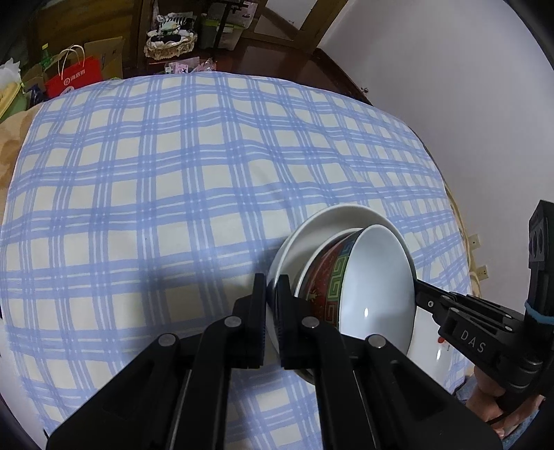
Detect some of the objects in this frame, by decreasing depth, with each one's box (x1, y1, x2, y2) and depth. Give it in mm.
- white plate: [266, 204, 453, 385]; 227 mm
- red patterned bowl: [299, 229, 364, 327]; 111 mm

